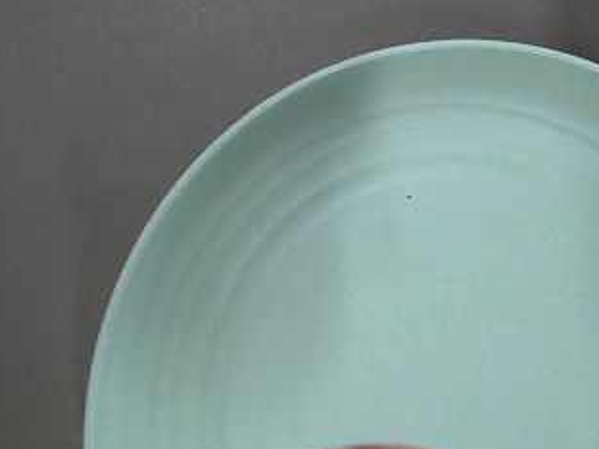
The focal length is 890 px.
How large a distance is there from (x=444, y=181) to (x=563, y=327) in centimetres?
6.2

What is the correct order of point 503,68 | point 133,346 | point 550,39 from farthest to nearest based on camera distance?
1. point 550,39
2. point 503,68
3. point 133,346

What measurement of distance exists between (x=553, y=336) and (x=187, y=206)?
129mm

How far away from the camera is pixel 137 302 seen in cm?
26.2

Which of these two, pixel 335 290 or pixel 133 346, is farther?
pixel 335 290

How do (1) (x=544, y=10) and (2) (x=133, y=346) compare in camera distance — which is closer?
(2) (x=133, y=346)

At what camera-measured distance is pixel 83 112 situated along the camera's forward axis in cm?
28.3

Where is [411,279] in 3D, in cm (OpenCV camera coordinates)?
(3.6, 1.8, 29.0)

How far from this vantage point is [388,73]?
0.918 ft

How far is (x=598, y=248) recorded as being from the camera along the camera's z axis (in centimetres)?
29.9

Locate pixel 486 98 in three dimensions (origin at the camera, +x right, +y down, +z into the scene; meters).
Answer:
(0.062, -0.042, 0.290)

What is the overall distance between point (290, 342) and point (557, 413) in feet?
0.298

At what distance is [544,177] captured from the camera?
297 millimetres

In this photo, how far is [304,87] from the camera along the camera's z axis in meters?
0.270

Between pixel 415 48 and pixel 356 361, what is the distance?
10.1 cm

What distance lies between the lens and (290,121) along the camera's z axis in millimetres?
274

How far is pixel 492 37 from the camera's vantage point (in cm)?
30.4

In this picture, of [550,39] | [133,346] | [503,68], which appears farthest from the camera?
[550,39]

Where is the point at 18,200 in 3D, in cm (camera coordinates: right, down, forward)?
(-8.8, -0.8, 27.9)

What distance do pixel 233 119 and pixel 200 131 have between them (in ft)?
0.037

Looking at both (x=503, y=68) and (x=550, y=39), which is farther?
(x=550, y=39)

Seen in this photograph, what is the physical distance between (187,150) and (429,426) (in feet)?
0.386

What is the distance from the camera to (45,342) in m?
0.278
